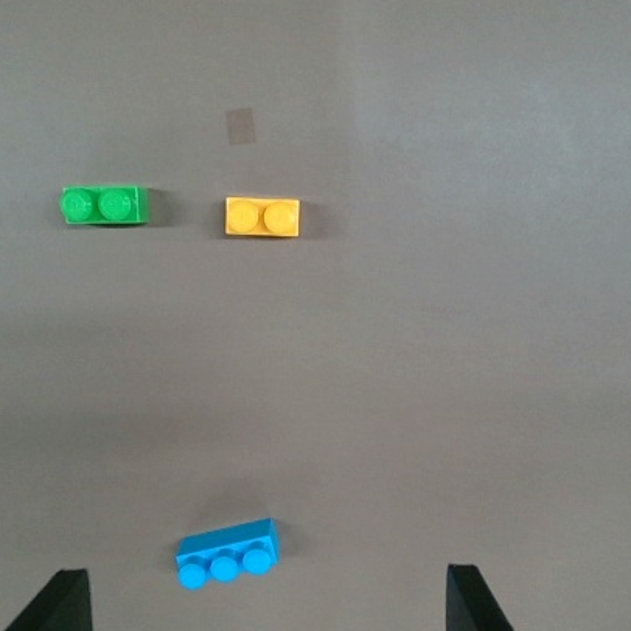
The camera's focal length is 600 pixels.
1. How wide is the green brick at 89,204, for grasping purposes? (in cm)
3.2
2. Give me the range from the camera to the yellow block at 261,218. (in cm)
51.5
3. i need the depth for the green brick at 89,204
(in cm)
49.7
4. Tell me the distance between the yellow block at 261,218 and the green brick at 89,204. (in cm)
14.3
